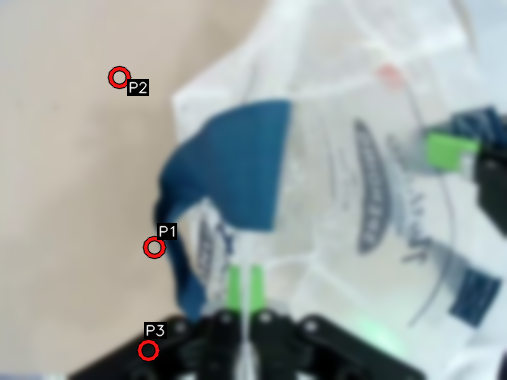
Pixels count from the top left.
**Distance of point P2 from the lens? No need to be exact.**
Around 33 cm

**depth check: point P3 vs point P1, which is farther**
Point P1

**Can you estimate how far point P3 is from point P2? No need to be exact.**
Around 34 cm

